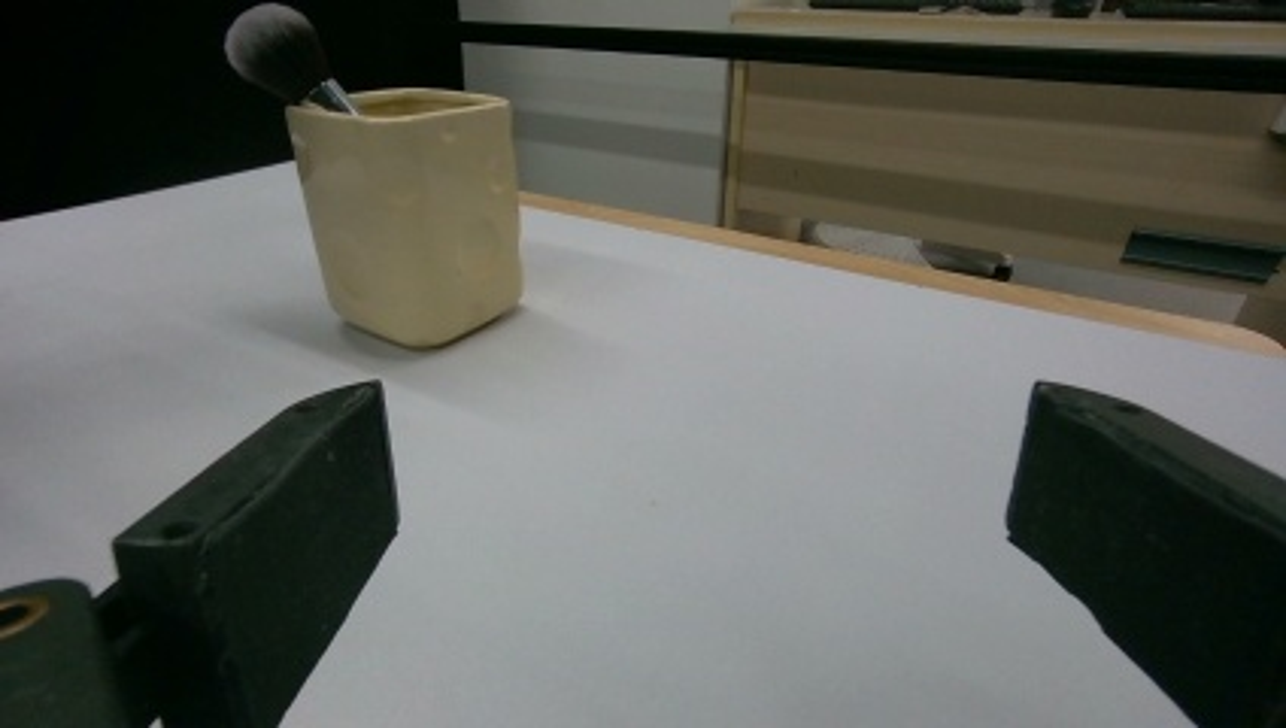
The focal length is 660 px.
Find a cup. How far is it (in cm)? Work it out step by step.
Pixel: (410, 213)
Opposite edges: (312, 227), (517, 208)
Size in the image = √((517 − 312)² + (227 − 208)²) = 206 px
Real size ≈ 9.7 cm
Depth = focal length × real size / size in the image = 660 × 9.7 / 206 = 31.1 cm
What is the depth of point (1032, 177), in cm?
124.2
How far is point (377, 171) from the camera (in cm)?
27.3
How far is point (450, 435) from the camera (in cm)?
26.3
